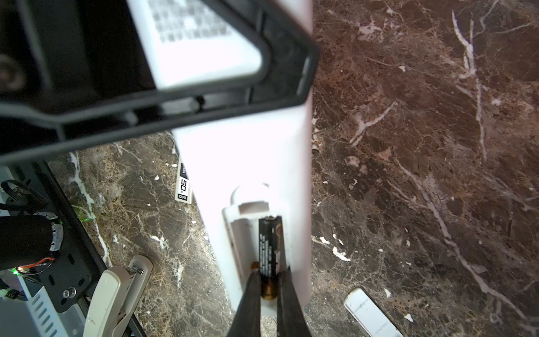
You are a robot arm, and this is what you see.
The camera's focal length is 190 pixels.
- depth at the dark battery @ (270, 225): 3.2 inches
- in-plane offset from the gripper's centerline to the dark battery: 0.1 inches right; 1.3 inches up
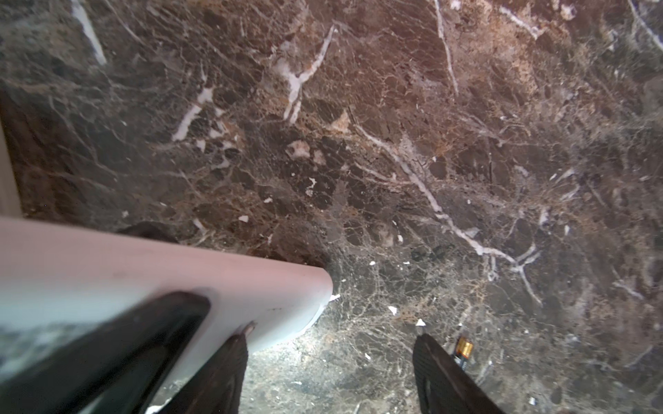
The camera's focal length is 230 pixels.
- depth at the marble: 7.2 inches
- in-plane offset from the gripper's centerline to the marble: 3.1 inches right; 1.9 inches up
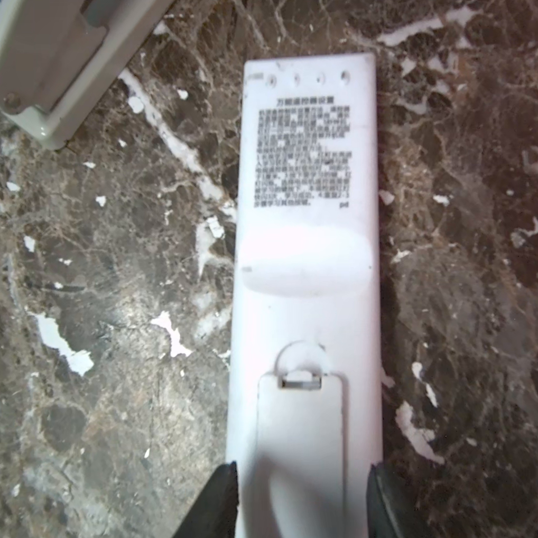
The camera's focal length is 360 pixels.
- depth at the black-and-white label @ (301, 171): 4.7 inches
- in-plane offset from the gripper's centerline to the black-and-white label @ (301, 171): 0.1 inches right; 2.5 inches up
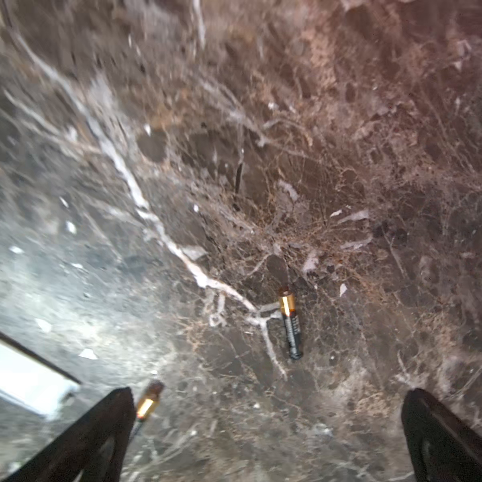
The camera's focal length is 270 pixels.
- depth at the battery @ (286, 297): 7.1 inches
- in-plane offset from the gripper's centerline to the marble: 2.5 inches left; 2.4 inches up
